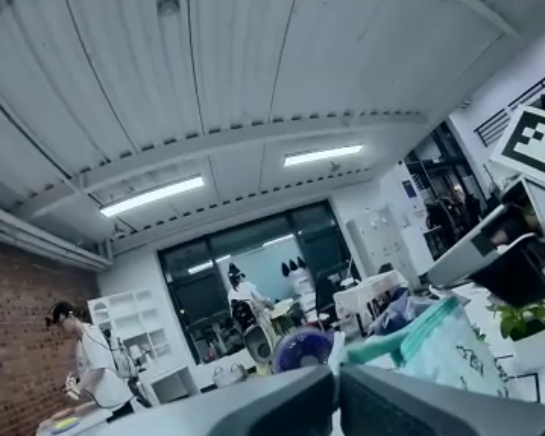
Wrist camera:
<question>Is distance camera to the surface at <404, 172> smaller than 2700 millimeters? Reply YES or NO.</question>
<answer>NO</answer>
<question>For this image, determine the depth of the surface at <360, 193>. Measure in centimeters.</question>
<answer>468.8</answer>
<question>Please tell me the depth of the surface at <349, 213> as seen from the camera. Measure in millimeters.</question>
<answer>4480</answer>
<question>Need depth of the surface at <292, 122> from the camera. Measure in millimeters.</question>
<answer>2725</answer>
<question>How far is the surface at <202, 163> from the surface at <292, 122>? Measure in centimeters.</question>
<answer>121.0</answer>
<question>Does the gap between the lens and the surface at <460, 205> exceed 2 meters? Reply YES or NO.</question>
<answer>YES</answer>
